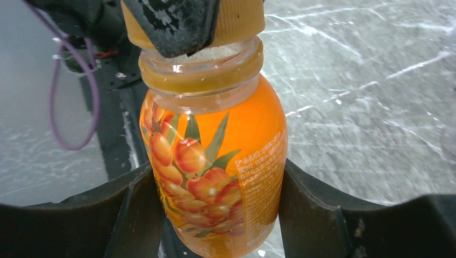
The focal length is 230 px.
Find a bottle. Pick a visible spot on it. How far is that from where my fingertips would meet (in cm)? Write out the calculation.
Where the fingertips would meet: at (223, 157), depth ≈ 14.9 cm
Bottle: at (213, 119), depth ≈ 7.2 cm
Ahead = object depth - fingertip depth = 7.2 - 14.9 = -7.7 cm
Right of the fingertips ≈ 0.0 cm
Down from the fingertips ≈ -2.1 cm
Straight-line distance = sqrt(ahead^2 + right^2 + down^2) = sqrt((-7.7)^2 + 0.0^2 + (-2.1)^2) = 8.0 cm
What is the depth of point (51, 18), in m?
0.302
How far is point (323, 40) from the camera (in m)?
0.361
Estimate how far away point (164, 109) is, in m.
0.074
